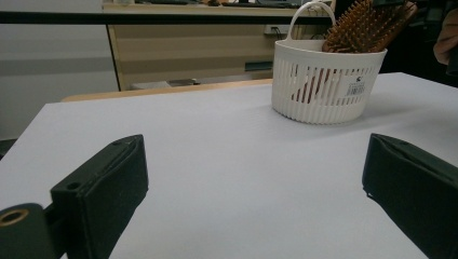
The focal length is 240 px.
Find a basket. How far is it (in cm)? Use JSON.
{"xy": [323, 80], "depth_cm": 30.1}
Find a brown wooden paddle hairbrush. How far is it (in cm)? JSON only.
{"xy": [369, 25], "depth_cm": 33.8}
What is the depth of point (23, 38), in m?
1.09
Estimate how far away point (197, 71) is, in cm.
151.1
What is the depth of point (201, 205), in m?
0.20
